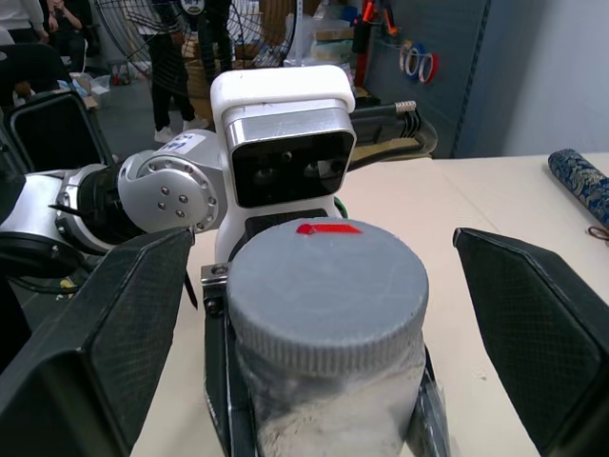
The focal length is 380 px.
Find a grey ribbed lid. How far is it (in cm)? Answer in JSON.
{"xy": [324, 304], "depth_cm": 7.0}
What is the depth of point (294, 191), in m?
0.14
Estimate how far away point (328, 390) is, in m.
0.07
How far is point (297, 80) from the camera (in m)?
0.12
